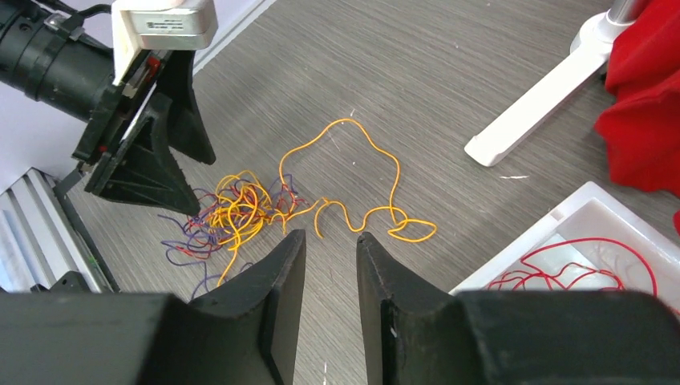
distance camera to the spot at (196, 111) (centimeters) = 31.1
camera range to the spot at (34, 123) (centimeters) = 48.4
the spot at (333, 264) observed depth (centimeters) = 34.3
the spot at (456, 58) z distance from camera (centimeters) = 39.8
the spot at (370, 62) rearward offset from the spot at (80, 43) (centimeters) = 20.2
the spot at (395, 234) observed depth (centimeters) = 33.8
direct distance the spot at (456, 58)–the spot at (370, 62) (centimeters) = 10.1
